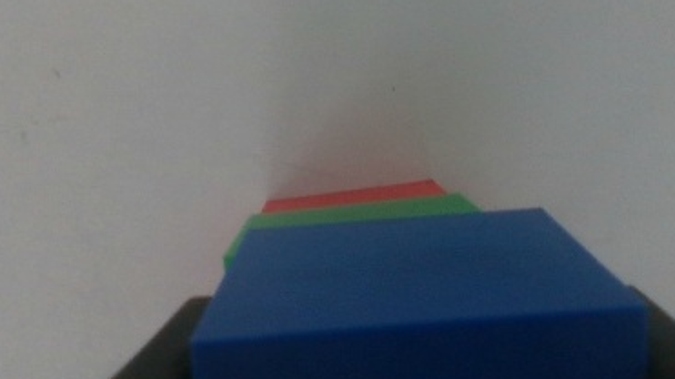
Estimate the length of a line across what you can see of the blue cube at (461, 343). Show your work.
Physical span ≈ 5.5 cm
Edges: (191, 346), (644, 341)
Span in pixels = √((644 − 191)² + (346 − 341)²) = 453 px
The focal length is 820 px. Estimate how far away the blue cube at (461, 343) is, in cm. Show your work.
Distance from the camera = focal length × physical span ÷ span in pixels = 820 × 5.5 ÷ 453 = 10.0 cm
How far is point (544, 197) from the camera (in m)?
0.256
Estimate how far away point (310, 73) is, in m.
0.248
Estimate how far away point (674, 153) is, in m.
0.259
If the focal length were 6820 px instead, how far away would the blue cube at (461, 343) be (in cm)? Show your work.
Distance from the camera = focal length × physical span ÷ span in pixels = 6820 × 5.5 ÷ 453 = 82.8 cm
